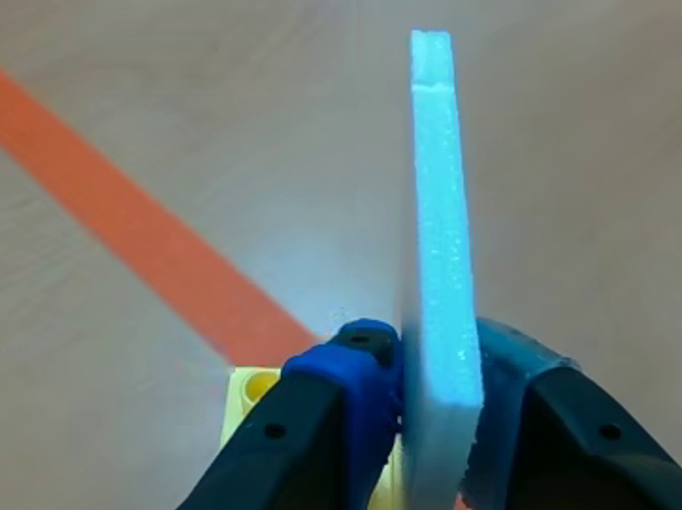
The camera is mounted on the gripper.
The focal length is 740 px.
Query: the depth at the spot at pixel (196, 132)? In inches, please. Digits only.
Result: 9.0
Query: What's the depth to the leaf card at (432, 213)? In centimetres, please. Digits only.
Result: 7.5
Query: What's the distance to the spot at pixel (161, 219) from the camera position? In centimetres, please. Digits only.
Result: 20.5
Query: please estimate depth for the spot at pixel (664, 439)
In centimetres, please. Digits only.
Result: 15.6
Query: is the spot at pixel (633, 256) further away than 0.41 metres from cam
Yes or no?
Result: No
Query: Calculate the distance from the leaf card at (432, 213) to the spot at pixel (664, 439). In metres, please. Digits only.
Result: 0.111
